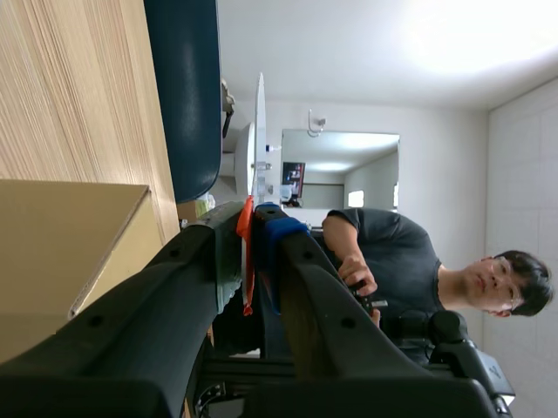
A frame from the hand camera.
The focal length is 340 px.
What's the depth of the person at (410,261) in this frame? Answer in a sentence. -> The depth of the person at (410,261) is 1037 mm.
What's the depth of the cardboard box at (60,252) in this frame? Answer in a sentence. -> The depth of the cardboard box at (60,252) is 160 mm.
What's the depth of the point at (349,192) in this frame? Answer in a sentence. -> The depth of the point at (349,192) is 3074 mm.
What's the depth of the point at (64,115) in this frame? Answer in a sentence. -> The depth of the point at (64,115) is 278 mm.
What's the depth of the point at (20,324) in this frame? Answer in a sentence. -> The depth of the point at (20,324) is 134 mm.
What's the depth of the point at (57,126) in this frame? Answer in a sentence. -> The depth of the point at (57,126) is 271 mm.
